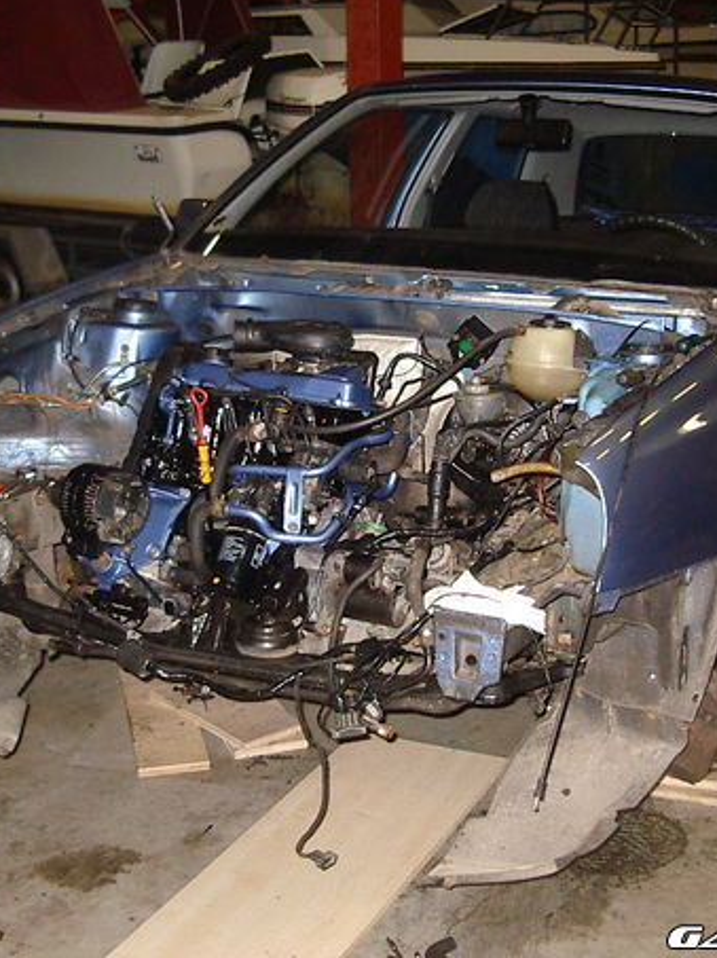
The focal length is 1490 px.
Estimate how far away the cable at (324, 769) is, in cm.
266.8
